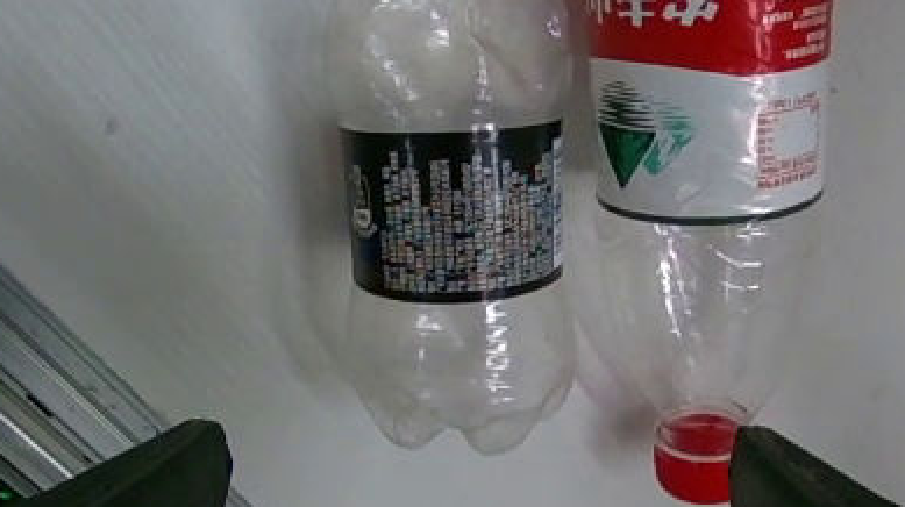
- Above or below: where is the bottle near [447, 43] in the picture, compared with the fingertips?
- above
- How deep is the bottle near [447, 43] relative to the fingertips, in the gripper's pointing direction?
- about 10 centimetres
